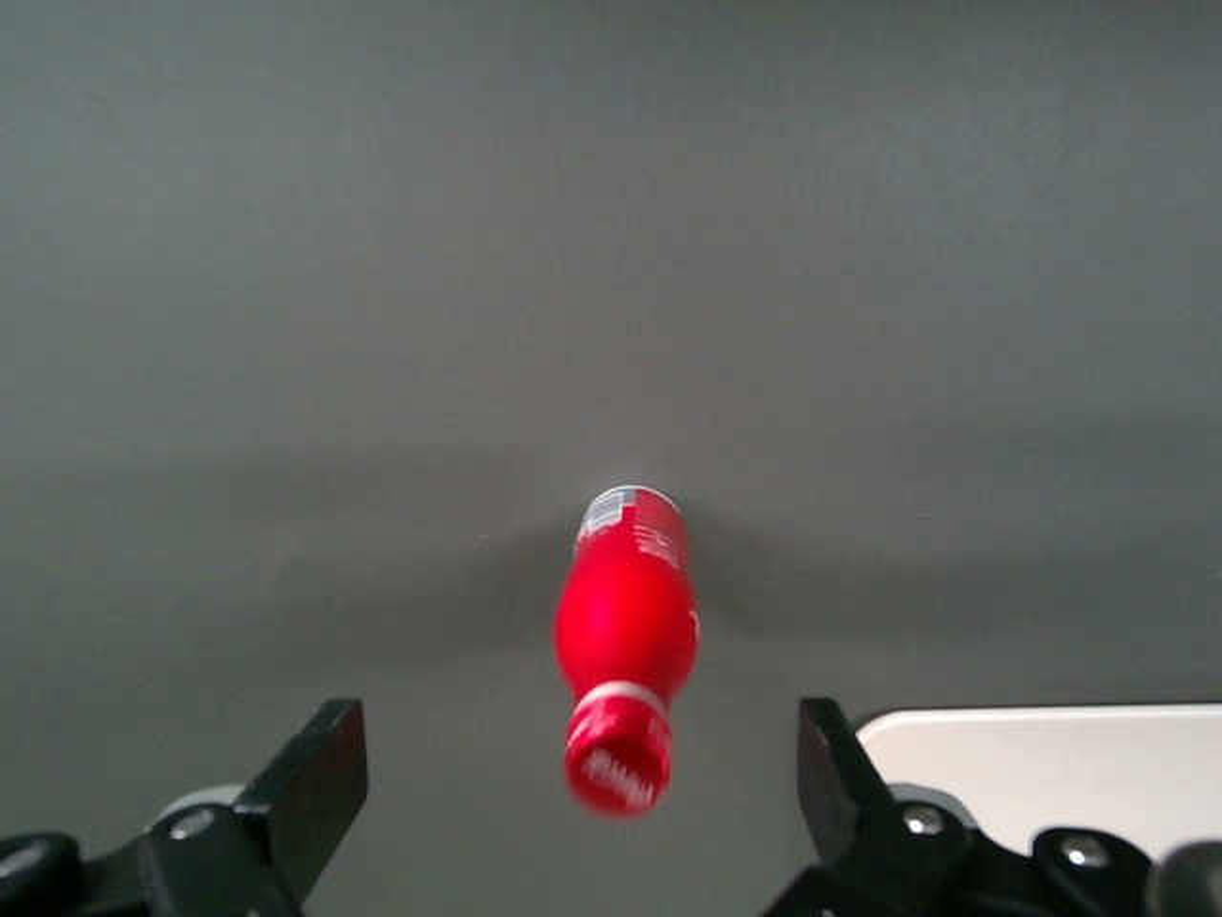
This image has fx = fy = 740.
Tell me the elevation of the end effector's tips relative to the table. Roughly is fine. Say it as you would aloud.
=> Twenty centimetres
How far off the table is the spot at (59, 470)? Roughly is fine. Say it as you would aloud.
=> Zero centimetres
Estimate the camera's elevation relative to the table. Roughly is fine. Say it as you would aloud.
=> Thirty-four centimetres
